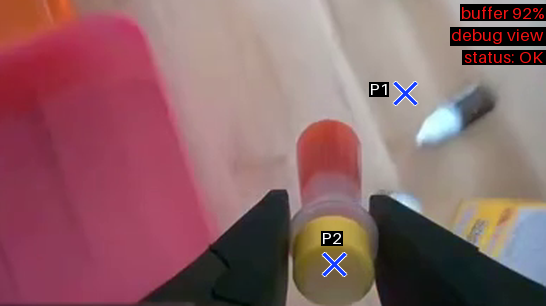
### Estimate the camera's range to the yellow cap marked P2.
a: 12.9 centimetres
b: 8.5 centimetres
b: 8.5 centimetres

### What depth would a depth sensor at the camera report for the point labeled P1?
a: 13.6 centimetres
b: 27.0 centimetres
b: 27.0 centimetres

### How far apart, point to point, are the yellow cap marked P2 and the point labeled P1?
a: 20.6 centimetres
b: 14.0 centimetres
a: 20.6 centimetres

